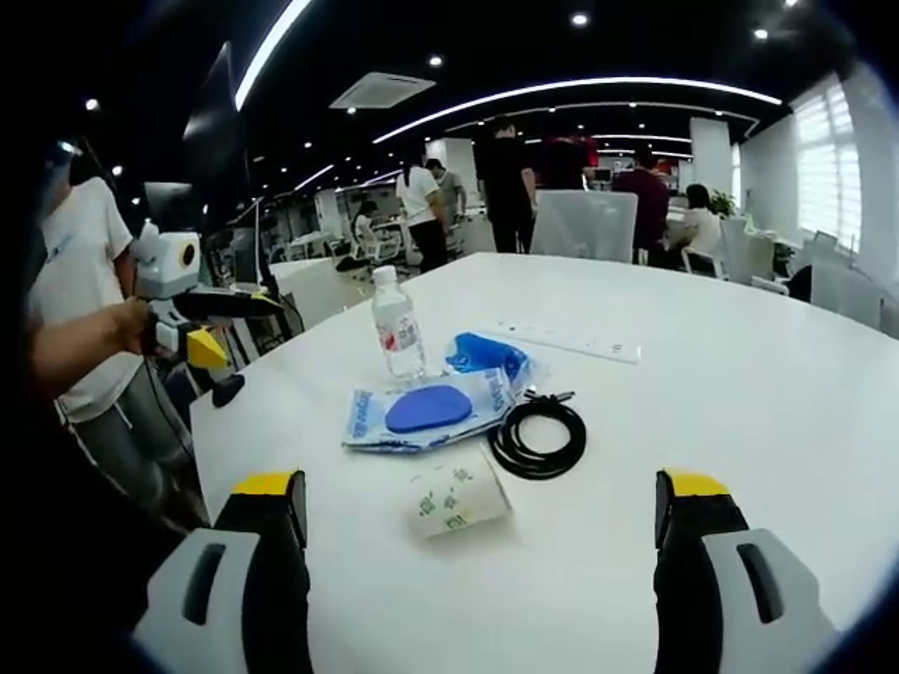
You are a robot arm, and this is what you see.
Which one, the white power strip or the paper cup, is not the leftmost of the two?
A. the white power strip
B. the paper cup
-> A.
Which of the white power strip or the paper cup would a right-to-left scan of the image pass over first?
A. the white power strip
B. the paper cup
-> A.
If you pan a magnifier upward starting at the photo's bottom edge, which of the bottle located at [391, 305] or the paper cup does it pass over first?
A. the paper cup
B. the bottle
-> A.
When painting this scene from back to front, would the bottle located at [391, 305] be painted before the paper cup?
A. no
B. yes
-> B.
